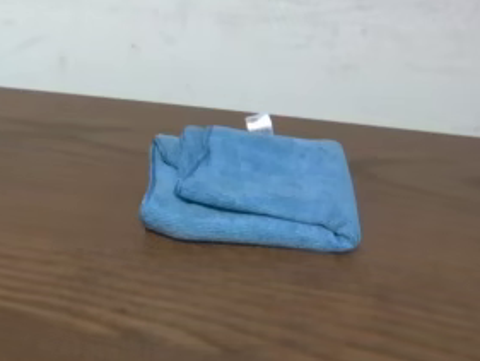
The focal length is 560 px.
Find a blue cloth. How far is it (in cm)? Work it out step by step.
Location: (248, 187)
Endpoints: (151, 179), (354, 195)
Size in pixels = sqrt((354 - 151)^2 + (195 - 179)^2) = 204 px
Real size: about 15.4 cm
Distance = focal length * real size / size in pixels = 560 * 15.4 / 204 = 42.3 cm
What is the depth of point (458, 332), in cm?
33.5
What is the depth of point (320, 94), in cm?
61.0
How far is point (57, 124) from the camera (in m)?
0.58
